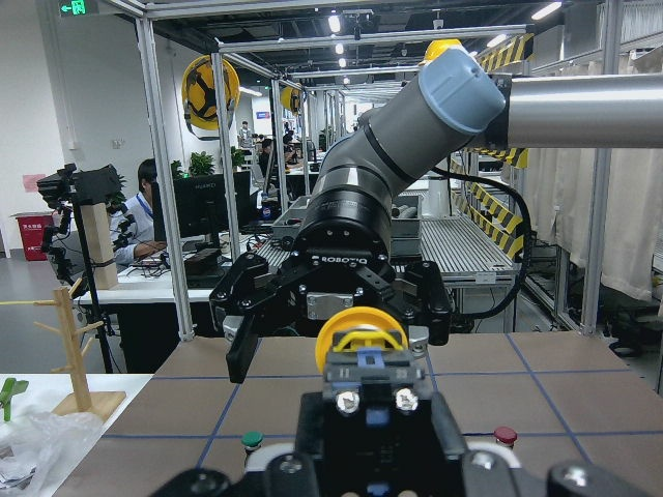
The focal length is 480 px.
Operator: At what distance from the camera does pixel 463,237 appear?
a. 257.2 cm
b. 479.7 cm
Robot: a
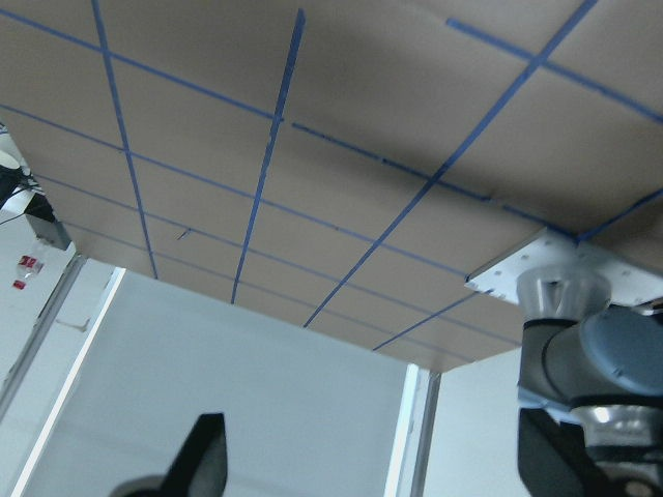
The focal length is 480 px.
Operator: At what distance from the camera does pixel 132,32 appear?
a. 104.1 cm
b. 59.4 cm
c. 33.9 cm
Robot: b
